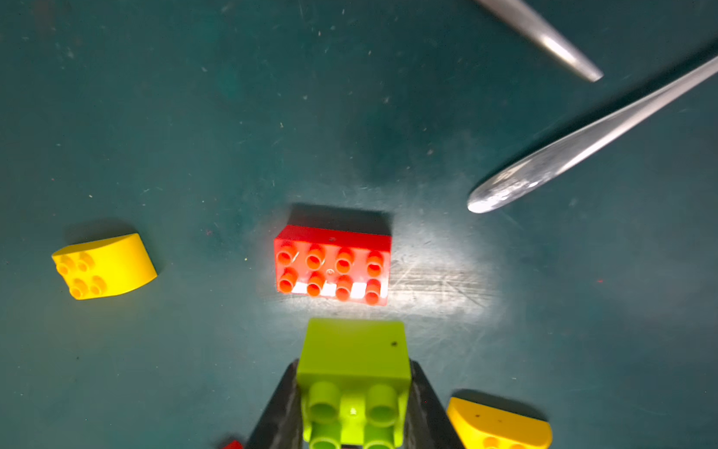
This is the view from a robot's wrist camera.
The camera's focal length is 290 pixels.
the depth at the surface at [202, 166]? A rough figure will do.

16 centimetres

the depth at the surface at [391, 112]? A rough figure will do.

14 centimetres

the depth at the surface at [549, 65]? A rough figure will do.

13 centimetres

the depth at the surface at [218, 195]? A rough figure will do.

17 centimetres

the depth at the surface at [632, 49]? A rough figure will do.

12 centimetres

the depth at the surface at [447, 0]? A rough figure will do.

12 centimetres

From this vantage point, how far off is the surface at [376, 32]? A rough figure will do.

13 centimetres

